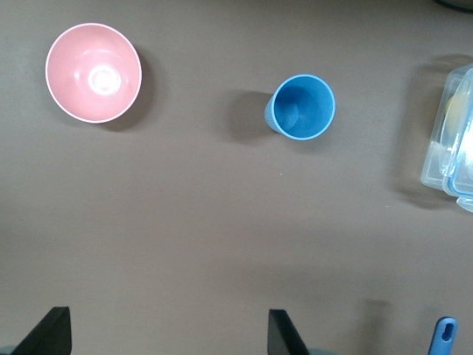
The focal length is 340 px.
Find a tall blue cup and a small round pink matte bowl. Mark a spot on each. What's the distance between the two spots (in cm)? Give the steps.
Tall blue cup: pixel (300, 108), depth ≈ 53.0 cm
Small round pink matte bowl: pixel (92, 67), depth ≈ 51.4 cm
Offset across the image ≈ 32.7 cm
Depth offset = 53.0 - 51.4 = 1.6 cm
Straight-line distance = √(offset across the image² + depth offset²) = √(32.7² + 1.6²) = 32.7 cm
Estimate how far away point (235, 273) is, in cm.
58.3
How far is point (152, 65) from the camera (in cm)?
52.7
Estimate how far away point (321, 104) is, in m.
0.471
